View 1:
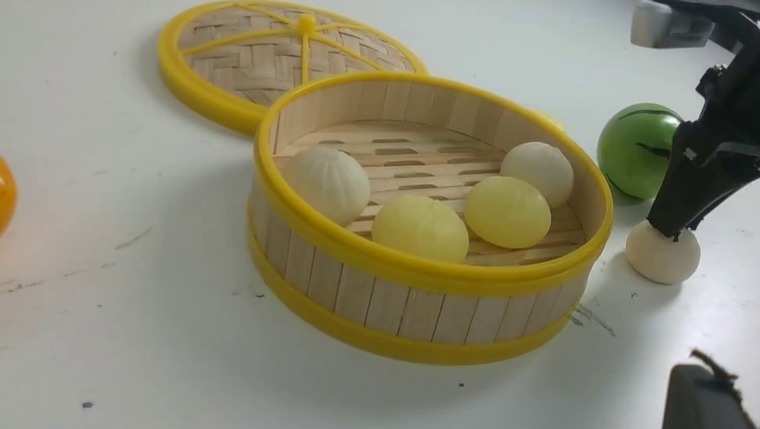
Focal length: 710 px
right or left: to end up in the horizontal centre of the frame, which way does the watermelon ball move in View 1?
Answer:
Left.
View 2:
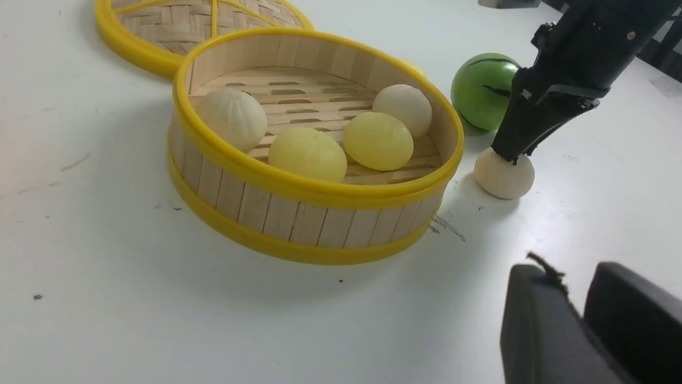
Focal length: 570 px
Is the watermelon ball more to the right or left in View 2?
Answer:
Right.
